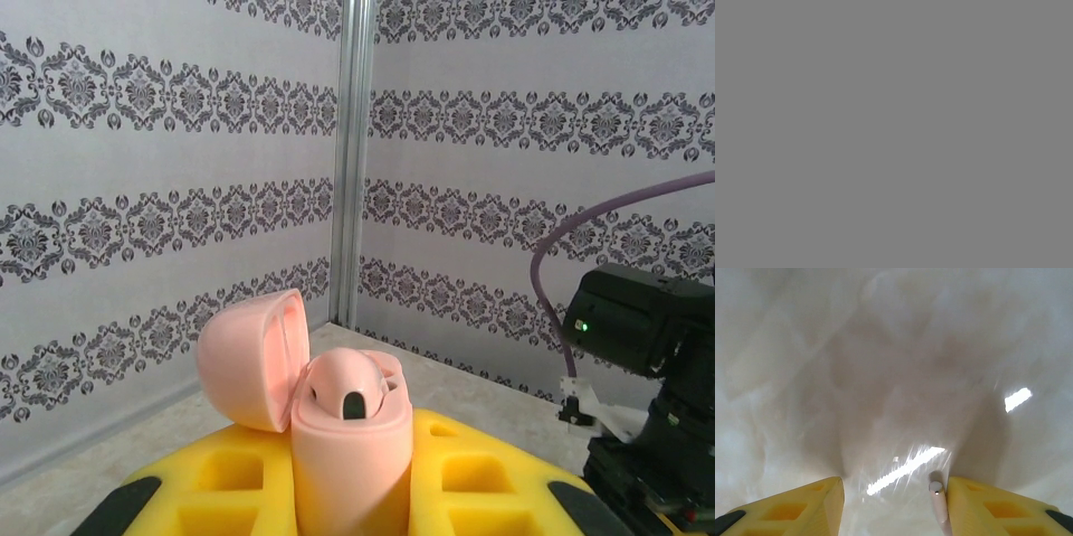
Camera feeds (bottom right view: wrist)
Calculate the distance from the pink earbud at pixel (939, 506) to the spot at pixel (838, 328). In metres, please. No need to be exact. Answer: 0.08 metres
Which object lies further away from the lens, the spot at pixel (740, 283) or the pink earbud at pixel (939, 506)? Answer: The pink earbud at pixel (939, 506)
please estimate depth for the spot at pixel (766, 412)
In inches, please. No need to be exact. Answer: 3 inches
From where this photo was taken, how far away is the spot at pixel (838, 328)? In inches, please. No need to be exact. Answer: 3 inches
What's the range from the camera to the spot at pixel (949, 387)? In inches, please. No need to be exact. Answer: 3 inches
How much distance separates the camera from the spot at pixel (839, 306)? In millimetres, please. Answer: 69 millimetres
